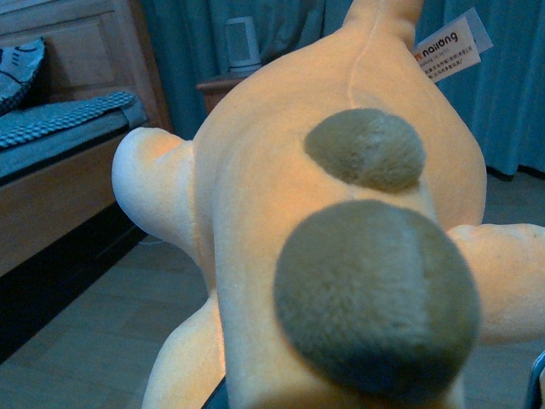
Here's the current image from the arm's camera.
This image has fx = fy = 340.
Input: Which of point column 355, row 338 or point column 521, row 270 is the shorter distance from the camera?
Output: Point column 355, row 338.
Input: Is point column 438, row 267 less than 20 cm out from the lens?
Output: Yes.
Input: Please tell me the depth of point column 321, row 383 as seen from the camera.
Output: 8.4 cm.
